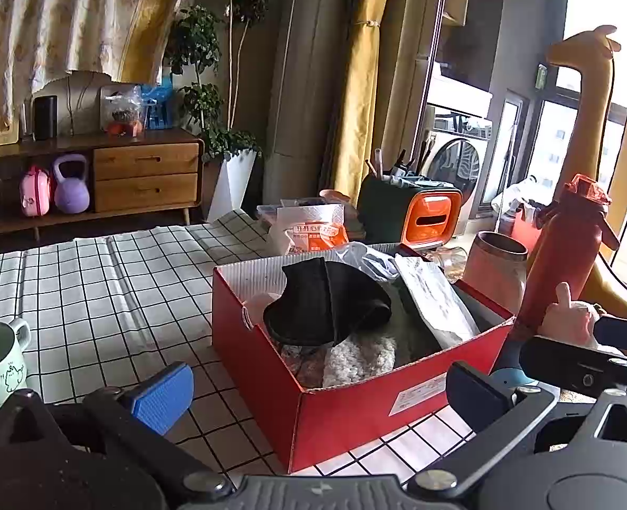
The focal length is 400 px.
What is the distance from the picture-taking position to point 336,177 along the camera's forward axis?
6.214 feet

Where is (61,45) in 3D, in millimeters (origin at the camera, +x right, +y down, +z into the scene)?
(-1148, -966, 1345)

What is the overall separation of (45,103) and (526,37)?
3008mm

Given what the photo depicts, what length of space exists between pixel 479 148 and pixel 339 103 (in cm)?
105.7

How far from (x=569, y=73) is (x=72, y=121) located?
3.32 meters

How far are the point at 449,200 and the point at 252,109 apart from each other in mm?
1492

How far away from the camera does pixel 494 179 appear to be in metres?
2.73

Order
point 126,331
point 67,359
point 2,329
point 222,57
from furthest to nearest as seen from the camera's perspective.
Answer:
point 222,57 > point 126,331 > point 67,359 > point 2,329

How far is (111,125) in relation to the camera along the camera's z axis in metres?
1.63

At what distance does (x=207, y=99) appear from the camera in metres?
1.80

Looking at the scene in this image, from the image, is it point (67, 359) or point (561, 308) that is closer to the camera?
point (67, 359)

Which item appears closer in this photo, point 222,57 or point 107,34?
point 107,34

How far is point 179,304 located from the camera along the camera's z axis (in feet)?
1.76

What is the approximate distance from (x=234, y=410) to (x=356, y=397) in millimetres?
147

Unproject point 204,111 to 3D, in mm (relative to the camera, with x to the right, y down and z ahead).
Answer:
(-537, -711, 1818)

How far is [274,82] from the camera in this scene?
75.10 inches

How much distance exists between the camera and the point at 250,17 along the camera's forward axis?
1.67 m

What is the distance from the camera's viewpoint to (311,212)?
2.163 ft

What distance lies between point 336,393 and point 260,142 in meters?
1.98

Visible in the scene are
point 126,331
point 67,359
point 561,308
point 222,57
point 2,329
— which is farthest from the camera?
point 222,57

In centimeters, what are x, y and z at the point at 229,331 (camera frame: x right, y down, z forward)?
(-8.8, 7.9, 40.5)

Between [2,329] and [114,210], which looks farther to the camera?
[114,210]

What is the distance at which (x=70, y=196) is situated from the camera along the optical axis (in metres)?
1.51
